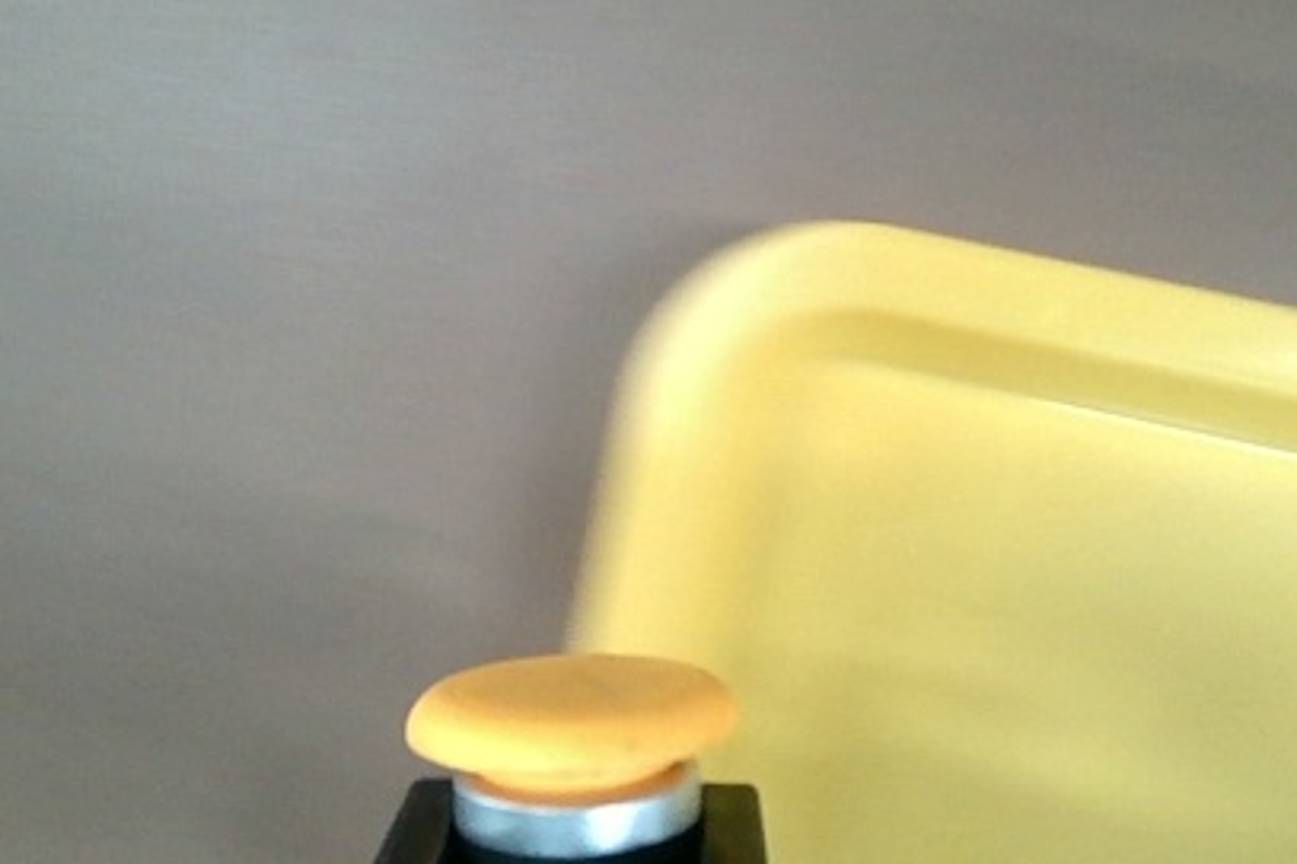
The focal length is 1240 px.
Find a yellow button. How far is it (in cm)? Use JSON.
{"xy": [568, 731], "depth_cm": 14.2}
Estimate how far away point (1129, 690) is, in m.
0.238
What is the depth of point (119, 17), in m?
0.244
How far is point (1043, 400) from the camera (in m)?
0.236
